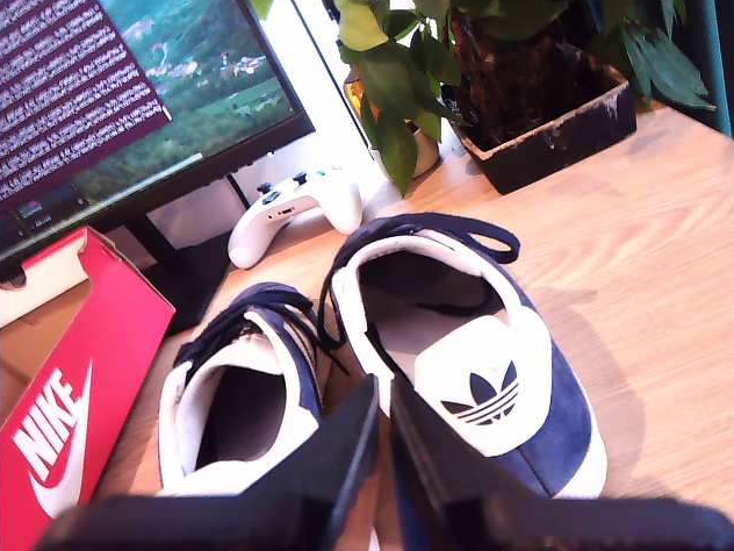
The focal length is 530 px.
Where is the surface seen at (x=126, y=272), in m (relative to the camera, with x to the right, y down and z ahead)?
(-0.220, -0.003, 0.488)

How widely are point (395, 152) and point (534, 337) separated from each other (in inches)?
13.44

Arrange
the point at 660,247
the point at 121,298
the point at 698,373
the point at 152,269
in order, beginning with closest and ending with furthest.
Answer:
the point at 698,373, the point at 660,247, the point at 121,298, the point at 152,269

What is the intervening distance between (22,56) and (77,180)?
0.348ft

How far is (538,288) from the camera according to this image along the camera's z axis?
1.080 ft

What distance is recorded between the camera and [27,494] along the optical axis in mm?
317

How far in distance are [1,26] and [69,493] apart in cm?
35.8

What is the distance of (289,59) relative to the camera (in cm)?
41.7

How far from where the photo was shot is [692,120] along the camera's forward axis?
38.7 cm

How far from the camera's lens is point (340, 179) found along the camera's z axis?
515 mm

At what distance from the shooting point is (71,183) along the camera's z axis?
481 mm

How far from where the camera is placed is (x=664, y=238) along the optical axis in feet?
1.016

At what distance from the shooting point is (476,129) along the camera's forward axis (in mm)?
484

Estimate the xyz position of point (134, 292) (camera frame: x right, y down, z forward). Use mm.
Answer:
(-212, 15, 486)

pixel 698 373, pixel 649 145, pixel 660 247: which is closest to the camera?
pixel 698 373

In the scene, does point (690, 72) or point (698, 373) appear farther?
point (690, 72)

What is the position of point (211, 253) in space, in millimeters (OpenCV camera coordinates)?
(-183, -25, 627)

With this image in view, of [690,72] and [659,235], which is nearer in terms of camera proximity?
[659,235]

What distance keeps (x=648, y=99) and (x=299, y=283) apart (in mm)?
324

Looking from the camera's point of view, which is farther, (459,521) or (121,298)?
(121,298)

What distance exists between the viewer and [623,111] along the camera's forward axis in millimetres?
395

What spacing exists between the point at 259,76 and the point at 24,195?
0.258 metres

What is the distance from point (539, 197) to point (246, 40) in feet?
0.827
